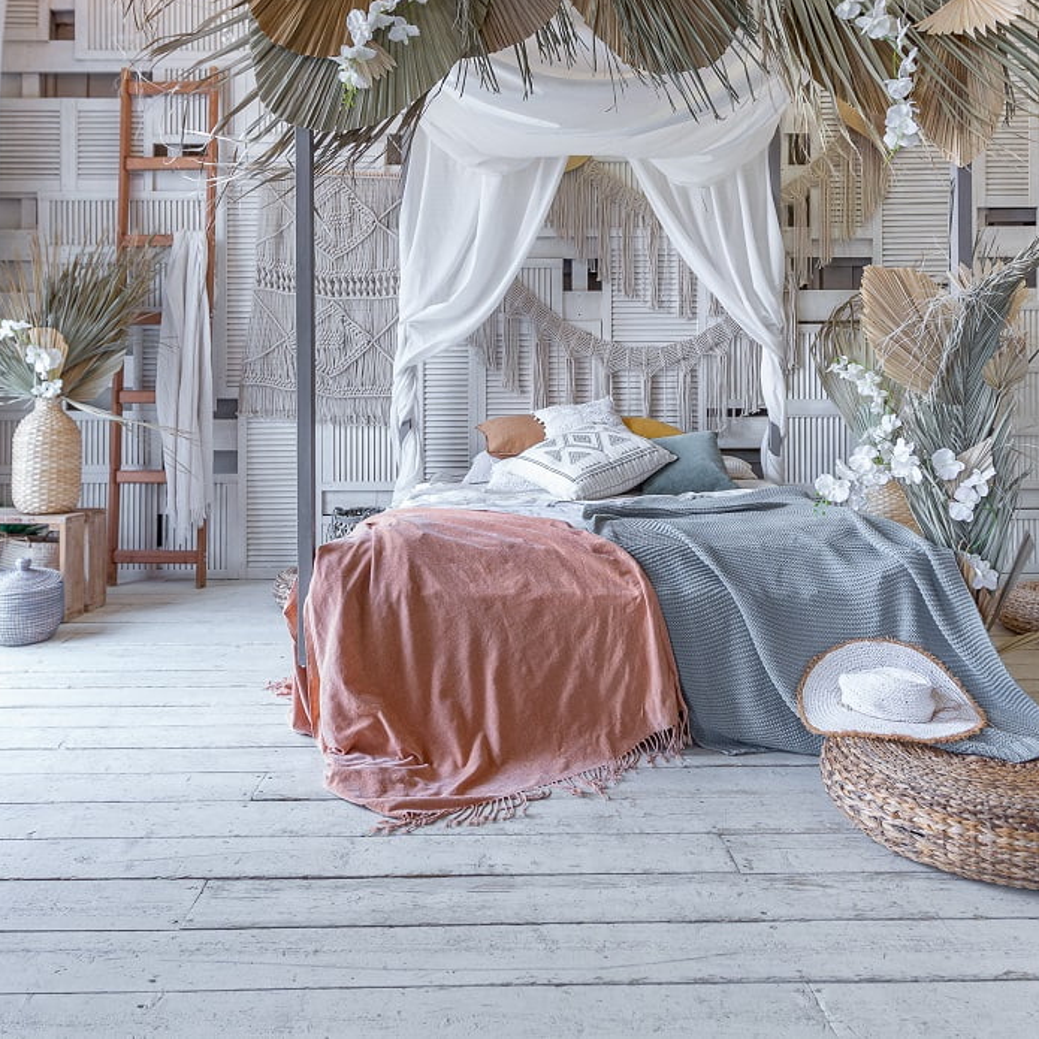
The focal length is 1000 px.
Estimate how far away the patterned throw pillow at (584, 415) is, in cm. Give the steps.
Endpoints: (543, 428), (621, 416)
True size ~ 33.8 cm
Apparent size = sqrt((621 - 543)**2 + (428 - 416)**2) = 79 px
Distance = focal length * true size / apparent size = 1000 * 33.8 / 79 = 427.8 cm
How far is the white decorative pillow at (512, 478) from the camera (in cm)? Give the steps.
Endpoints: (489, 489), (545, 490)
True size ~ 21.5 cm
Apparent size = sqrt((545 - 489)**2 + (490 - 489)**2) = 56 px
Distance = focal length * true size / apparent size = 1000 * 21.5 / 56 = 383.9 cm
